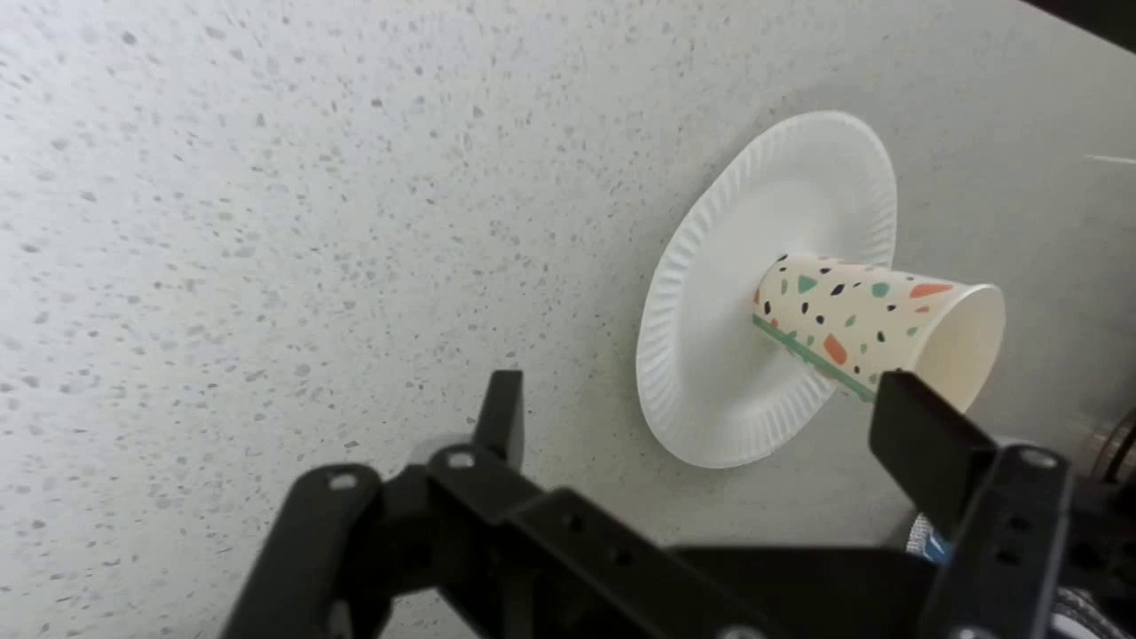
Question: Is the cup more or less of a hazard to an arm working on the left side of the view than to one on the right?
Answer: Less

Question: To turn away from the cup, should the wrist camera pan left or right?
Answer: Left

